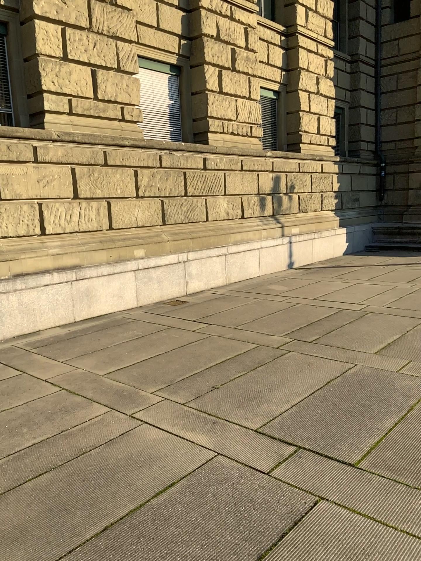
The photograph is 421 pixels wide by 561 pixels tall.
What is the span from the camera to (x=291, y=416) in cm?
351

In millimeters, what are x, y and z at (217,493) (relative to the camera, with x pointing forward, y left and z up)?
(2609, -42, -1225)

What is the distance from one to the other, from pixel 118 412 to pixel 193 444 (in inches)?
33.4

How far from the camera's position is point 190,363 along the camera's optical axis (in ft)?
15.7

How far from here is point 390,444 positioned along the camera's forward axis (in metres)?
2.88

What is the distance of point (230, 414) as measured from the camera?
11.8 feet

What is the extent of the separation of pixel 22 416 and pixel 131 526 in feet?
5.64

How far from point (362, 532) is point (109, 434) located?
187 cm

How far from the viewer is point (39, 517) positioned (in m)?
2.49

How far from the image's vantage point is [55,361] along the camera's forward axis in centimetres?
494

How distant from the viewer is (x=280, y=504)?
8.15 ft

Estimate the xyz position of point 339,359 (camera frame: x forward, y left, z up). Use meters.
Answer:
(4.67, -1.31, -0.85)

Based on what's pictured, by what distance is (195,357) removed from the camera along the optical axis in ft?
16.4

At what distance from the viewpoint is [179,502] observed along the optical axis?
8.36ft

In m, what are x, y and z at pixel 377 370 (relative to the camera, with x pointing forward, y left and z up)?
(4.31, -1.55, -0.89)

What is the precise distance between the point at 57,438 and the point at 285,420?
1.66 metres
